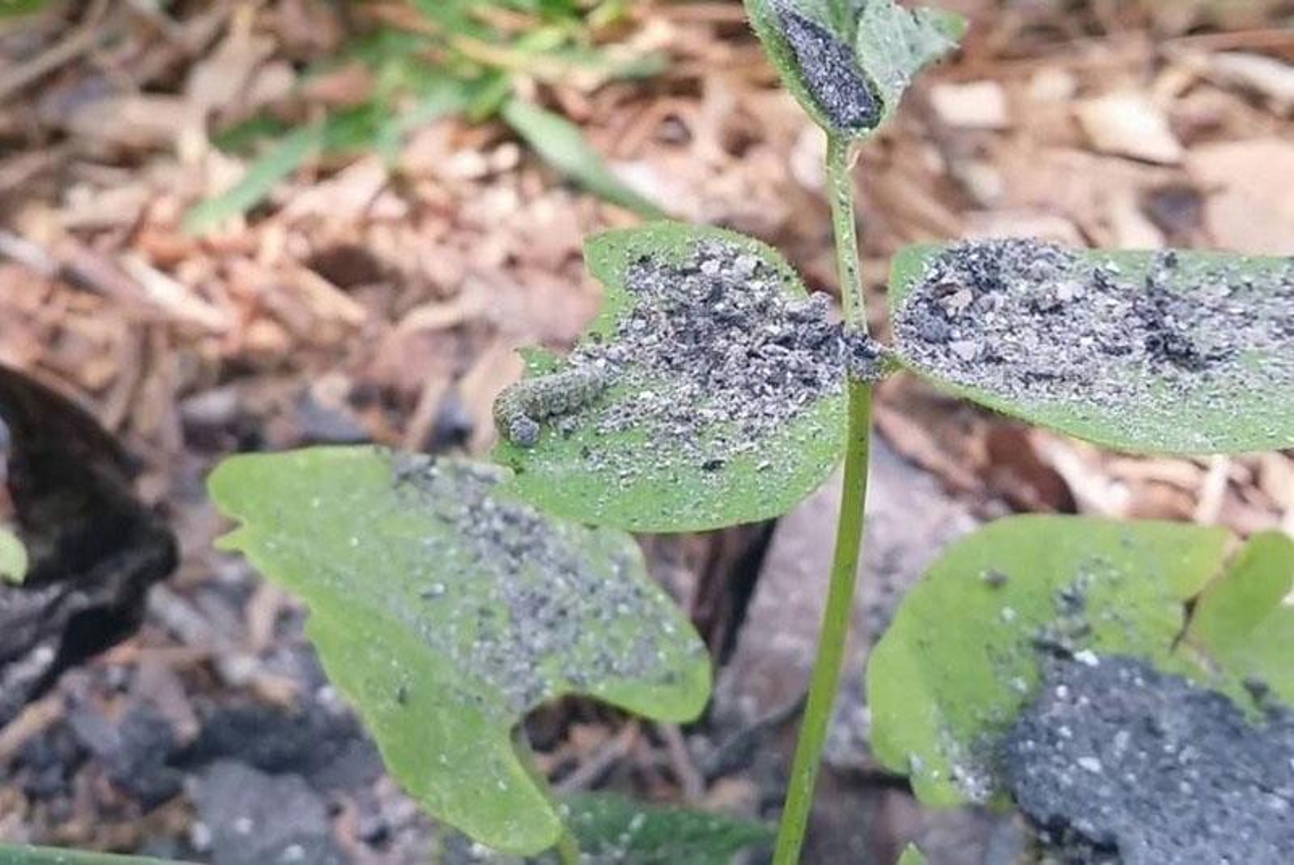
Give the true size of the young sprout leaf at pixel (458, 618) along its longest axis. (Unit: centimeters) Round it. 8 cm
Give the true size of the wood chip at pixel (1129, 128) along its longest axis. (Unit: centimeters) Round it. 3 cm
Would the young sprout leaf at pixel (458, 618) go between two walls 6 cm apart? (yes/no) yes
How far should the jaws open to grab the blade of grass at pixel (573, 156)? (Unit: centimeters) Round it. 1 cm
What's the depth of the plant stem at pixel (845, 232) in this frame? (Unit: centimeters) Round it. 36 cm
what depth is the caterpillar at pixel (547, 401) at
(Unit: centimeters) Round it. 35 cm
Range to the wood chip at pixel (1129, 128)? (Unit: centimeters) Round it. 69 cm
Which sits in front relative to the camera, the young sprout leaf at pixel (458, 618) or the blade of grass at pixel (573, 156)? the young sprout leaf
